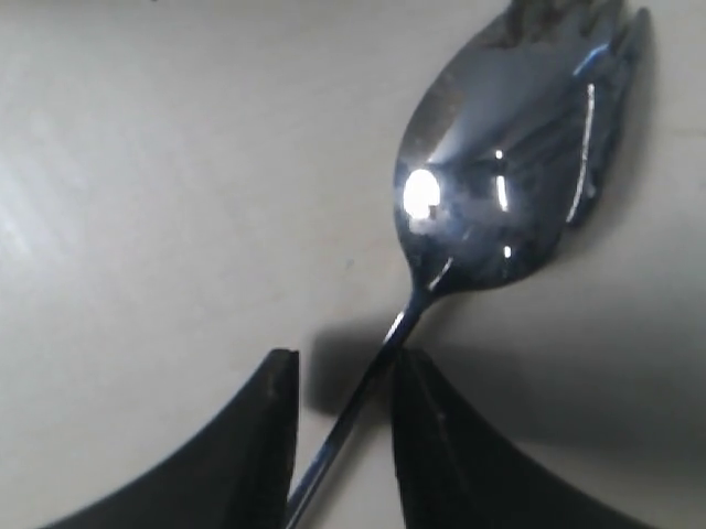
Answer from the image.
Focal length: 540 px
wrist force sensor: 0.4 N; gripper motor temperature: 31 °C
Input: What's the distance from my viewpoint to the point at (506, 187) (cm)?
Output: about 10.7cm
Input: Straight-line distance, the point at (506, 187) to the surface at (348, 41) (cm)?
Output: about 4.3cm
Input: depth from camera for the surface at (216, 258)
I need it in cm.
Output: about 12.6cm
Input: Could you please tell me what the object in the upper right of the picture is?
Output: A shiny metal spork
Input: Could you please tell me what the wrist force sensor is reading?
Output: The wrist force sensor is reading 0.4 N.
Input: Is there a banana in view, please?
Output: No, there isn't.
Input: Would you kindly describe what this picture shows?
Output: A shiny, dark metallic spork lies on a pale surface, with its handle running between the two dark fingers of a gripper.
